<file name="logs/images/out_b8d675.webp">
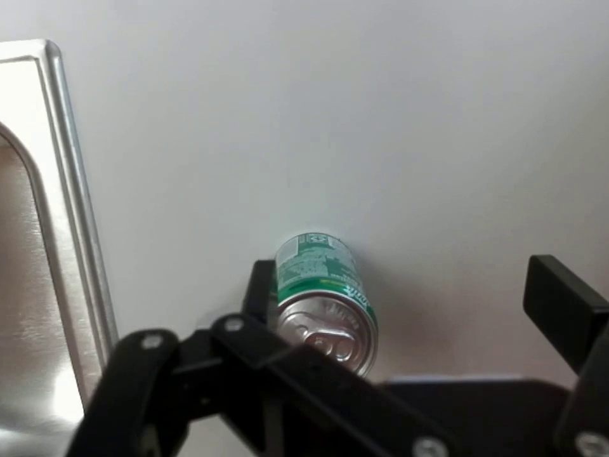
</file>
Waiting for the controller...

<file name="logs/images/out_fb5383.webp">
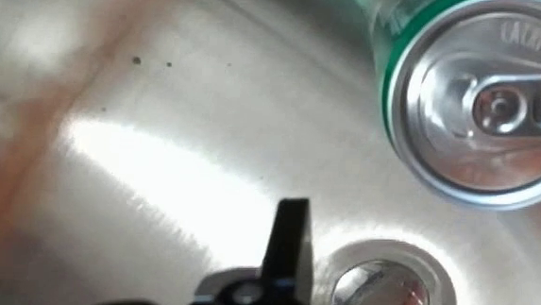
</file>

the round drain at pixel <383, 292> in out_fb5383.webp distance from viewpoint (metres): 0.265
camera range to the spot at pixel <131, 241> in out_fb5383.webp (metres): 0.269
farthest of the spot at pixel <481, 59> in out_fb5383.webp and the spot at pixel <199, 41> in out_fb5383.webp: spot at pixel <199, 41> in out_fb5383.webp
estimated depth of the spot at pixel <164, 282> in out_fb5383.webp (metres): 0.274
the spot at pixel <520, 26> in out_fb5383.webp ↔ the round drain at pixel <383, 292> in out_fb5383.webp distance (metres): 0.144
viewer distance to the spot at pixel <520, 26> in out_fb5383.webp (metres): 0.147
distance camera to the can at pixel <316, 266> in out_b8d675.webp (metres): 0.234
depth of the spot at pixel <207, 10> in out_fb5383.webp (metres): 0.238
